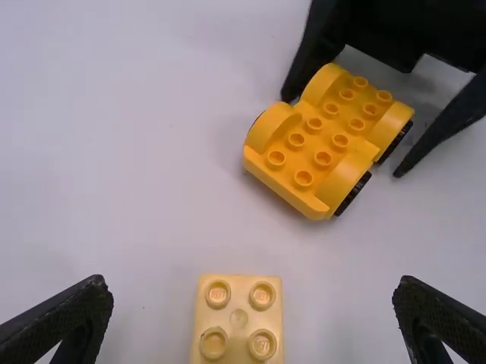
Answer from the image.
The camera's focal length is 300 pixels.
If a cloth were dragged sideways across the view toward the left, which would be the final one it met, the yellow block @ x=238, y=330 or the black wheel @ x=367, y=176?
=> the yellow block
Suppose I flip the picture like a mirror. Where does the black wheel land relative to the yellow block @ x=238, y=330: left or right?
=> left
